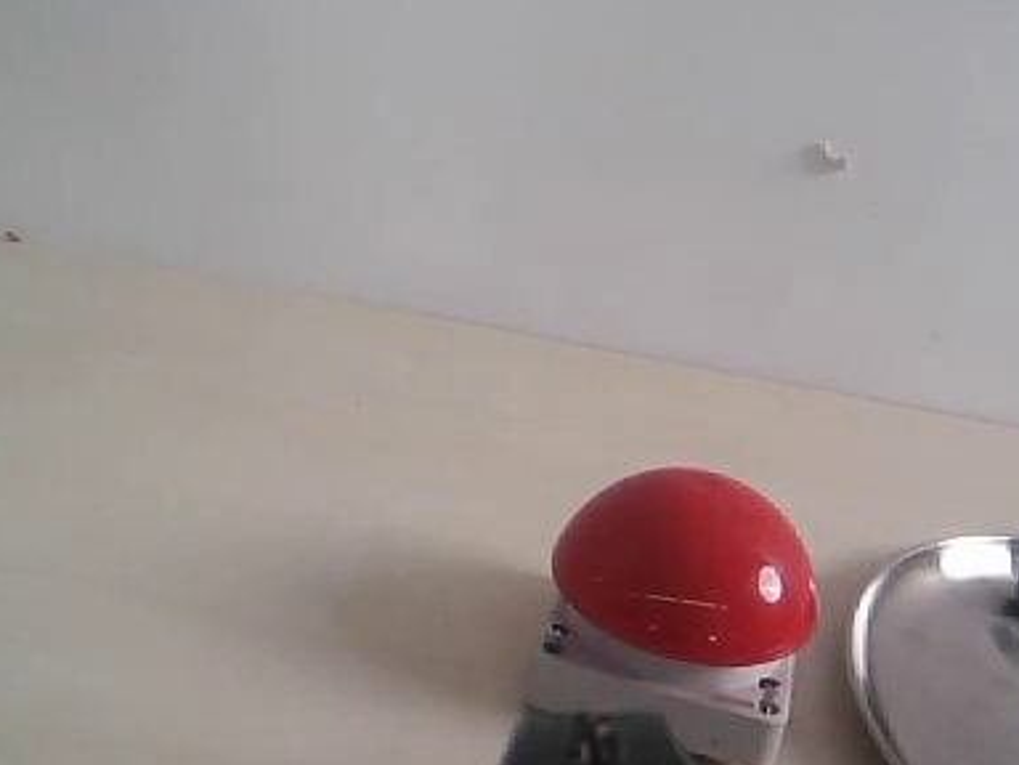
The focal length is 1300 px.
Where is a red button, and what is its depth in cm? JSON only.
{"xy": [678, 561], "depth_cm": 36.1}
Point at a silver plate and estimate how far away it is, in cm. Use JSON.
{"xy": [996, 718], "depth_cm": 46.4}
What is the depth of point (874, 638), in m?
0.47
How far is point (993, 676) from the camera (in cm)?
48.7
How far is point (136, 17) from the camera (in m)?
0.59
